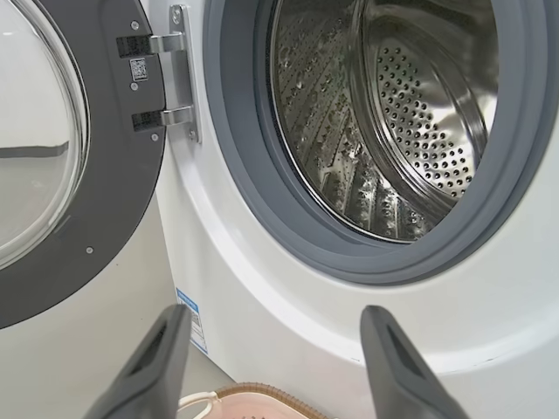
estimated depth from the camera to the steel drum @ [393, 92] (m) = 0.658
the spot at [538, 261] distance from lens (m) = 0.280
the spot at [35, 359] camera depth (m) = 0.713
